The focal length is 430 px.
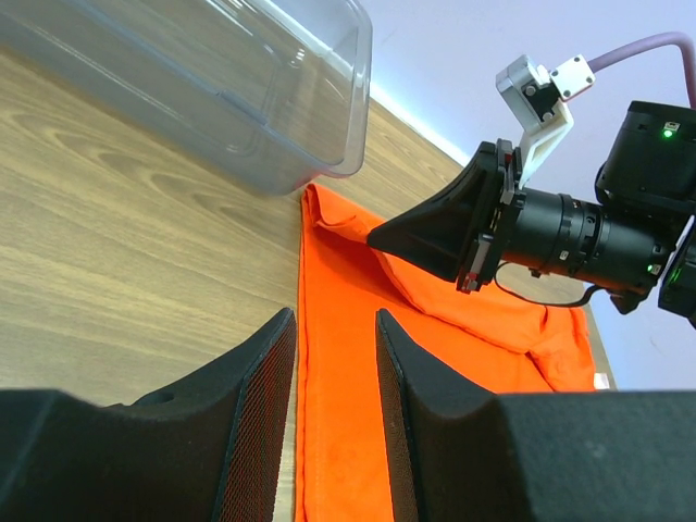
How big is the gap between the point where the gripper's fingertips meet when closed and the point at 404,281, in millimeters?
311

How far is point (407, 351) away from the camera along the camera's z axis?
11.2 cm

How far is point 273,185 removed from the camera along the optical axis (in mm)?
356

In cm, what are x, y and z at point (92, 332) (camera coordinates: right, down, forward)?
(-15.2, 3.8, 24.8)

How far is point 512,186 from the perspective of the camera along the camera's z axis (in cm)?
27.0

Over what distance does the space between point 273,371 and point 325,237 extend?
303 millimetres

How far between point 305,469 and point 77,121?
29.4 centimetres

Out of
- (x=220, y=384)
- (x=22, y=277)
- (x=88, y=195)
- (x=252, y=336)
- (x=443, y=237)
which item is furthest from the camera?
(x=443, y=237)

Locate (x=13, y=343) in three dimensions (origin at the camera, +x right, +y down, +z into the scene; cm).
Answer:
(-17.8, 4.0, 22.2)

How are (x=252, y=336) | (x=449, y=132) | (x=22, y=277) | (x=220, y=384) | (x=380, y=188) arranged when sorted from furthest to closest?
(x=449, y=132) > (x=380, y=188) > (x=22, y=277) > (x=252, y=336) > (x=220, y=384)

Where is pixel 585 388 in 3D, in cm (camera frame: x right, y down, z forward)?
(36.1, 18.8, 64.9)

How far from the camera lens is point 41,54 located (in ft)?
0.938

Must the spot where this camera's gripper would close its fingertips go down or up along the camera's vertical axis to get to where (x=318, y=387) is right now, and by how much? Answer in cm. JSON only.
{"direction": "down", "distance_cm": 8.0}

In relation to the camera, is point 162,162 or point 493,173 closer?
point 493,173

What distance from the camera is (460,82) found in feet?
2.115

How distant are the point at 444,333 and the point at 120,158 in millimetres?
361

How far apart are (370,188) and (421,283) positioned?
0.420 feet

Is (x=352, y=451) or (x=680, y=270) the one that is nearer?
(x=680, y=270)

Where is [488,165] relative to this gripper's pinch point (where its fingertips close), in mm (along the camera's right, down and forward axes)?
(98, -84, 134)

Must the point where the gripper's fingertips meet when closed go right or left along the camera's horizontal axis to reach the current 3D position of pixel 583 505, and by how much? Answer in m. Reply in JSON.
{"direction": "right", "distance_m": 0.025}

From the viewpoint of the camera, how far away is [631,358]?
0.824 m

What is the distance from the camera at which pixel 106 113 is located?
0.315 meters

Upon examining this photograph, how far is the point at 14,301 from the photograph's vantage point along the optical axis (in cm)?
22.9

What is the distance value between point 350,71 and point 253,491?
42.5cm

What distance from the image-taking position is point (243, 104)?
271 millimetres

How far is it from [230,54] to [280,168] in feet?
0.642
